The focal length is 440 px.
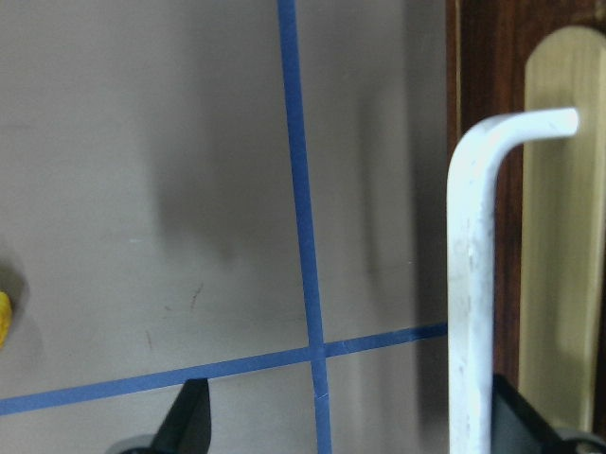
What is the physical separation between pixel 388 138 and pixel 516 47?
0.290 ft

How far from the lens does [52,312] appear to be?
0.245m

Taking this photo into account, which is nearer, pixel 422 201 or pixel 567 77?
pixel 567 77

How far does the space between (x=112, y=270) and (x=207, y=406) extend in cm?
13.4

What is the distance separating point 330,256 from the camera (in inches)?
10.84

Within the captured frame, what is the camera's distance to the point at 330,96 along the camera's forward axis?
10.12 inches

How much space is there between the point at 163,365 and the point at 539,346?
20.5 cm

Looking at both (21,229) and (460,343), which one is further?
(21,229)

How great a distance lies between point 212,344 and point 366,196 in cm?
13.2

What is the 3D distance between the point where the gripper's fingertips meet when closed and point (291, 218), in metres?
0.125

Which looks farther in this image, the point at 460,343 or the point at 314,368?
the point at 314,368

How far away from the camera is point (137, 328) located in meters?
0.257

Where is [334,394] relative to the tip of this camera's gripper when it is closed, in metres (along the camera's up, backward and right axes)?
(-0.054, -0.134, 0.007)

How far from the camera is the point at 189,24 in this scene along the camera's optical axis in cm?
23.4

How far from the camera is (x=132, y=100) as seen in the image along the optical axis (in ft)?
0.768

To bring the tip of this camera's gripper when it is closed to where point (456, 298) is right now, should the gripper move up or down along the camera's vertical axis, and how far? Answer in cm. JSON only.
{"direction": "up", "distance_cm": 3.6}

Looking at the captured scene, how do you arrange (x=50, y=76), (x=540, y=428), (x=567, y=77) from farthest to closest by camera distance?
(x=50, y=76) > (x=567, y=77) > (x=540, y=428)

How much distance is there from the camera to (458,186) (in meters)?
0.134

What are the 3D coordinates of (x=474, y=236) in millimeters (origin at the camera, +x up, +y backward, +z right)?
(-2, -131, 51)

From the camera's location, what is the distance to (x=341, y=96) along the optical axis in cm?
25.8

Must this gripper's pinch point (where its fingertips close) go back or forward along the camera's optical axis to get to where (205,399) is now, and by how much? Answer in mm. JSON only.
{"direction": "back", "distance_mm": 20}

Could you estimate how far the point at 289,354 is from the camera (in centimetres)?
28.1

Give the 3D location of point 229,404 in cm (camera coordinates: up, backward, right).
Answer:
(-11.2, -27.9, -4.8)

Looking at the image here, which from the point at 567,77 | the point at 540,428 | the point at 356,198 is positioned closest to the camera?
the point at 540,428

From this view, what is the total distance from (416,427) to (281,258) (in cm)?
16.2

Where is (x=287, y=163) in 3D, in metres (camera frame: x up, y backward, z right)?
(0.039, -0.258, -0.011)

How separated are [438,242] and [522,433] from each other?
183 mm
